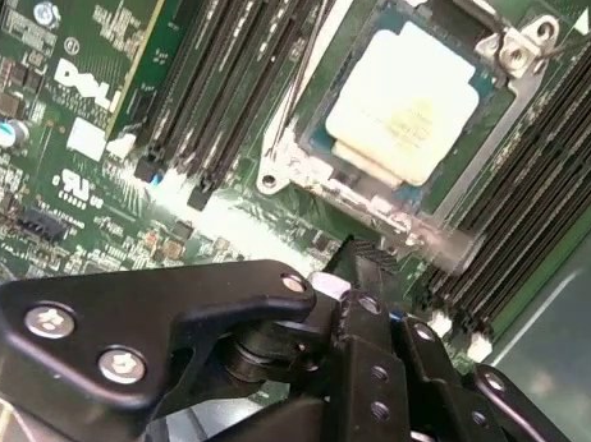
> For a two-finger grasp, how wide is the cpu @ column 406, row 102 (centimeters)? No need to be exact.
4 cm
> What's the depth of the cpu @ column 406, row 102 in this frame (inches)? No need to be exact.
7 in
